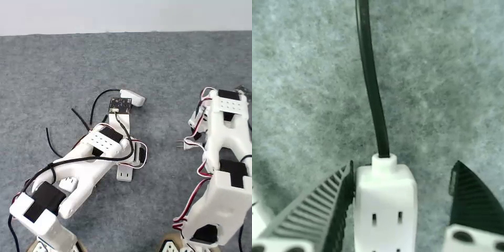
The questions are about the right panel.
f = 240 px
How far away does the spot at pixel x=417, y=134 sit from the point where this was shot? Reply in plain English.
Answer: The camera is 11.2 centimetres from the spot at pixel x=417, y=134.
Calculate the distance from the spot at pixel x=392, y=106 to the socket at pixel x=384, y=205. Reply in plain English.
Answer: It's about 4.2 centimetres.
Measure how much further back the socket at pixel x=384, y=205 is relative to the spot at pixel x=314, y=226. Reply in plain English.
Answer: Just about 2.1 centimetres.
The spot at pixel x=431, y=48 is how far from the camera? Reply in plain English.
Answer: I'd estimate 10.1 centimetres.
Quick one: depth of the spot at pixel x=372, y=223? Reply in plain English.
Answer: Looks like 9.9 centimetres.
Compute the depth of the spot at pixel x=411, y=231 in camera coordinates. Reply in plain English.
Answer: It's 10.1 centimetres away.
